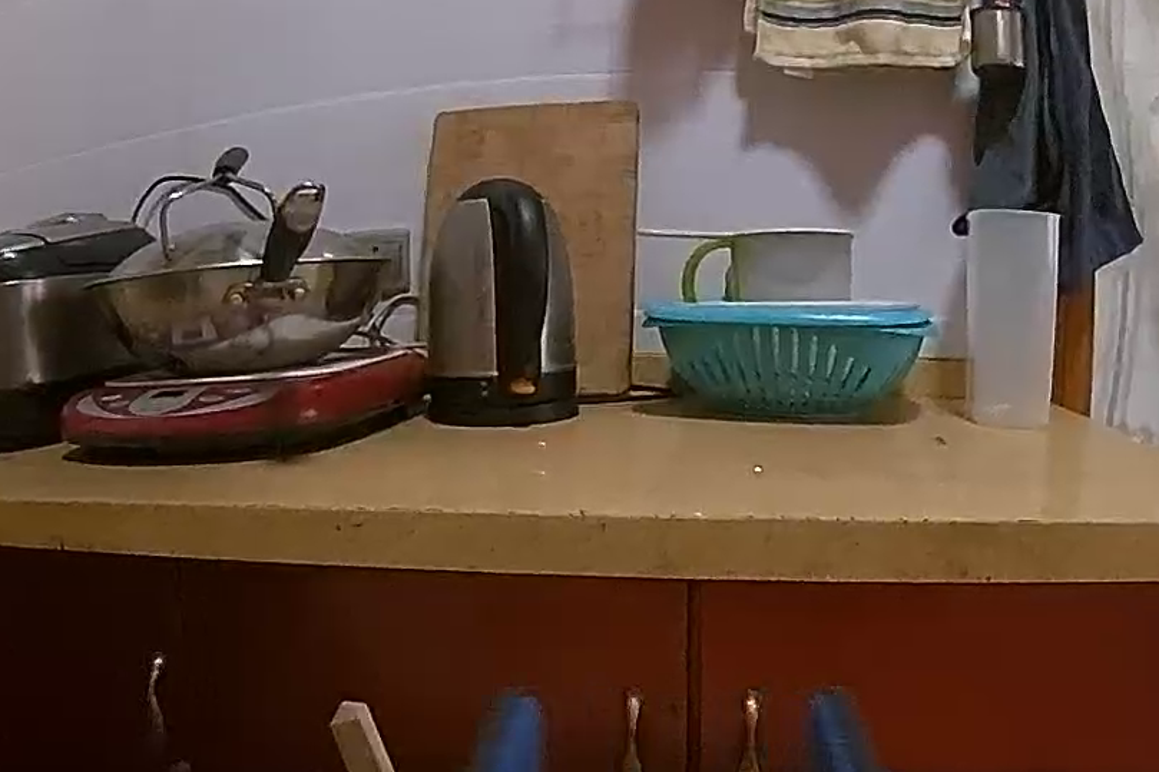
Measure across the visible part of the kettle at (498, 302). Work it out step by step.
Real span ≈ 13.7 cm
Endpoints: (427, 302), (572, 302)
Apparent span = 572 - 427 = 145 px
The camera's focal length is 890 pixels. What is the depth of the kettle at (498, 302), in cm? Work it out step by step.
Distance = focal length * real span / apparent span = 890 * 13.7 / 145 = 84.1 cm
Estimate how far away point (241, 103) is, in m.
1.004
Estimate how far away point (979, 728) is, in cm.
53.2
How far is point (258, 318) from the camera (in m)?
0.700
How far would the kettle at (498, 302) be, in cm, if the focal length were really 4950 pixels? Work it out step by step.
Distance = focal length * real span / apparent span = 4950 * 13.7 / 145 = 467.7 cm
